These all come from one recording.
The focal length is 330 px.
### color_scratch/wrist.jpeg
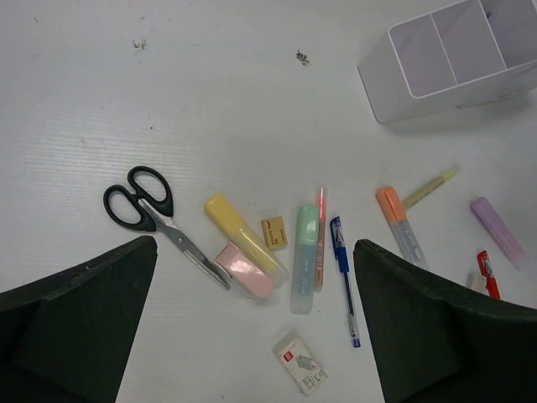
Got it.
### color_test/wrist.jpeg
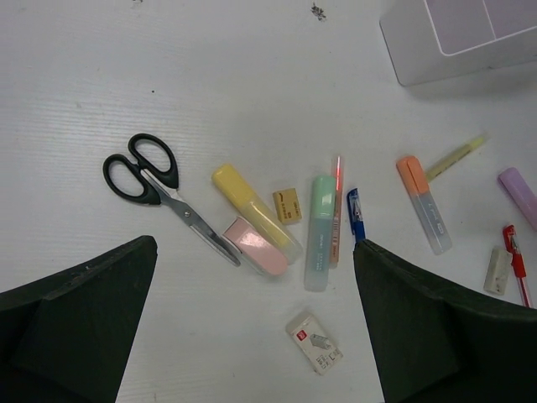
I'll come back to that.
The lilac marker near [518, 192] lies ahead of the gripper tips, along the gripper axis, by 193 mm.
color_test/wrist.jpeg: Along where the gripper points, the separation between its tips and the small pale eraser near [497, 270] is 109 mm.
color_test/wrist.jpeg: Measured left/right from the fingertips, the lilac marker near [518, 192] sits 324 mm to the right.
